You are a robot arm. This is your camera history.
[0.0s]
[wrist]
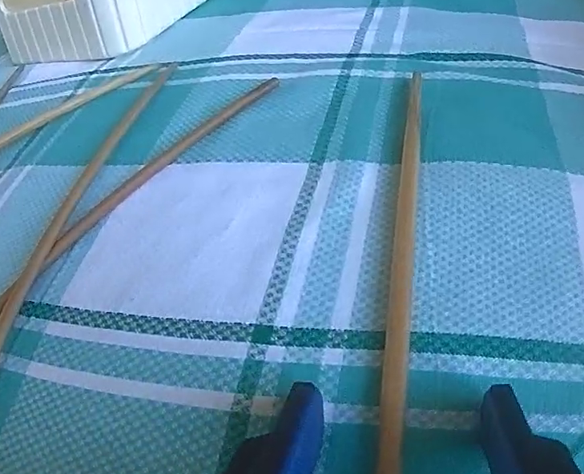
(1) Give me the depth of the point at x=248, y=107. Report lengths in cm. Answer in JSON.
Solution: {"answer_cm": 23.0}
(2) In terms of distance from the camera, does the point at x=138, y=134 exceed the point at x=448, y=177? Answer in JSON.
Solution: {"answer": true}
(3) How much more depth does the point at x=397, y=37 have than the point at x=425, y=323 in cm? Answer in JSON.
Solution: {"answer_cm": 13.0}
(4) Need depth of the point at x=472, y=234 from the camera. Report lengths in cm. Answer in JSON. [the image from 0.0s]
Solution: {"answer_cm": 15.6}
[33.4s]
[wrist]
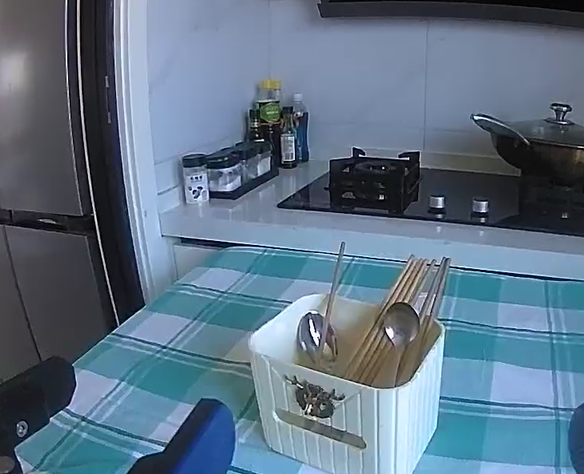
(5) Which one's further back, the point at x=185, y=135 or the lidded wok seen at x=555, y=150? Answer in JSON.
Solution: {"answer": "point at x=185, y=135"}
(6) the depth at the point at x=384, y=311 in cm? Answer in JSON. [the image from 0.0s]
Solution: {"answer_cm": 14.2}
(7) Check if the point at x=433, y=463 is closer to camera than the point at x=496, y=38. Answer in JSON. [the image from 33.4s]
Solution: {"answer": true}
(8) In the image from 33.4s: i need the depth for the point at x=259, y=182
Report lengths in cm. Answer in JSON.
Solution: {"answer_cm": 125.8}
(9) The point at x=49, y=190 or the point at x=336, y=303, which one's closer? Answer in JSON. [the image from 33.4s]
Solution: {"answer": "point at x=336, y=303"}
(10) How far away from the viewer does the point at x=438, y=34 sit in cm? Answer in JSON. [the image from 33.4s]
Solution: {"answer_cm": 123.8}
